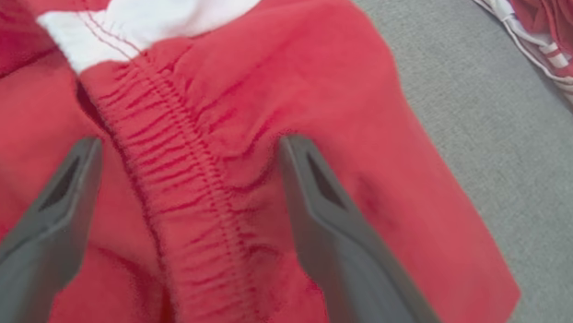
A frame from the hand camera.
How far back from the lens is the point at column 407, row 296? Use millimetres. 73 millimetres
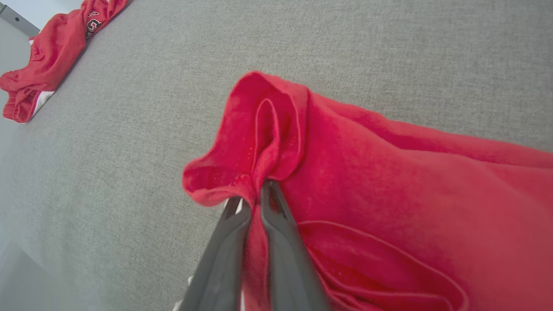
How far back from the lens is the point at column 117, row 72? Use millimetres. 279 millimetres
